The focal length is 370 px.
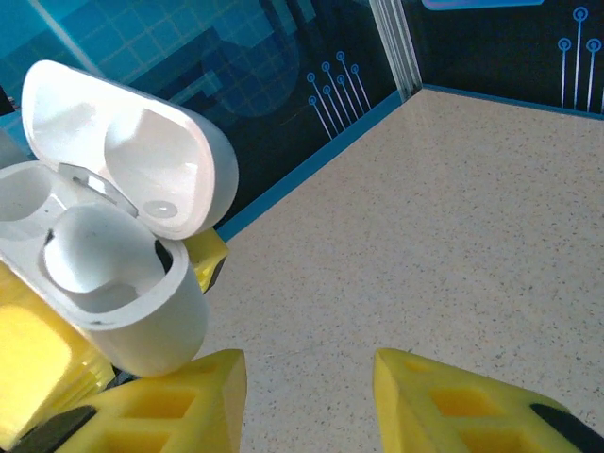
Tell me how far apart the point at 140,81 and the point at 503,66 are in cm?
58.6

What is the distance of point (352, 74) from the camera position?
74.5 centimetres

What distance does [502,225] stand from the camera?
1.472ft

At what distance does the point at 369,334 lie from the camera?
1.410 feet

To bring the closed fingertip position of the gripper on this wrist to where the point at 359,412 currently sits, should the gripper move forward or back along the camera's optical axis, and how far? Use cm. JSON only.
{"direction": "forward", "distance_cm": 28.2}

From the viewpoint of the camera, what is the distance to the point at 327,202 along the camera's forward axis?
635 mm

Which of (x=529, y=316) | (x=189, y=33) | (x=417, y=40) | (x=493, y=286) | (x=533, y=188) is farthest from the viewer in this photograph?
(x=417, y=40)

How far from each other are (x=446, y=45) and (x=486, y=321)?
52.3cm

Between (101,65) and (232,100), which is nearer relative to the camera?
(101,65)

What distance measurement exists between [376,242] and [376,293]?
86mm

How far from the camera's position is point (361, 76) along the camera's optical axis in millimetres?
757

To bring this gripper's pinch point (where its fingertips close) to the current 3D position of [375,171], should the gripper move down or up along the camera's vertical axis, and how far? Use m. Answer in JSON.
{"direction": "up", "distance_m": 0.136}

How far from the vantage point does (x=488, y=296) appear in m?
0.396

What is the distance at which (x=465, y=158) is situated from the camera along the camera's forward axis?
55.7 cm

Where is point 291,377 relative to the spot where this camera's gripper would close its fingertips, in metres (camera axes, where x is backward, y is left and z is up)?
(-0.344, 0.016, -0.140)

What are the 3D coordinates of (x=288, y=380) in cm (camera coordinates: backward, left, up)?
(-43.6, 1.8, -17.8)

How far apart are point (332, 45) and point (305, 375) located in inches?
23.18

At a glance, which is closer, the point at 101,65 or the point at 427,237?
the point at 427,237

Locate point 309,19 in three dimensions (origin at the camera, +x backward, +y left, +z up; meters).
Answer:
(-0.660, -0.010, 0.380)

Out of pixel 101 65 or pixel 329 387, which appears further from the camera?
pixel 101 65

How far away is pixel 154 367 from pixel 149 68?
24.38 inches

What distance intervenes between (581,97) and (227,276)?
0.596 metres

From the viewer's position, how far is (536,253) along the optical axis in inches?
15.96

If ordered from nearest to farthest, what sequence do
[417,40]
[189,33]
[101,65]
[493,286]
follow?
[493,286]
[101,65]
[189,33]
[417,40]

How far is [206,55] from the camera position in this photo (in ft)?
1.997

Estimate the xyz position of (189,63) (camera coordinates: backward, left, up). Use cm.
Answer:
(-60.2, 18.7, 27.3)

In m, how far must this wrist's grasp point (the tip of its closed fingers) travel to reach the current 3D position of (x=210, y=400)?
0.033
